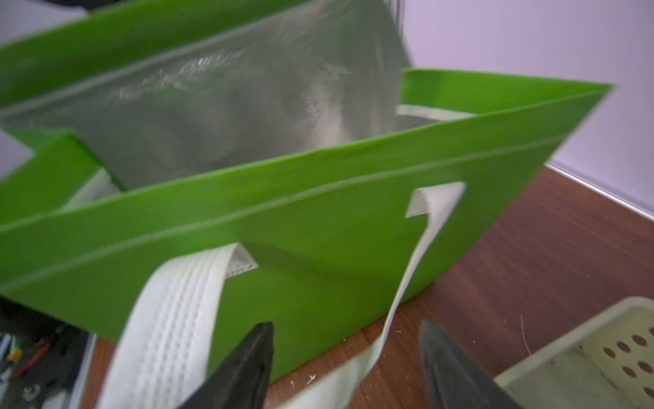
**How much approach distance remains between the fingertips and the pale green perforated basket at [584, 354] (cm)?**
7.0

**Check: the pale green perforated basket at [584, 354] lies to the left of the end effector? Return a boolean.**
False

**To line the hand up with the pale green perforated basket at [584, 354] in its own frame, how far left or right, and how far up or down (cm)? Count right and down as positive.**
(22.9, 12.2)

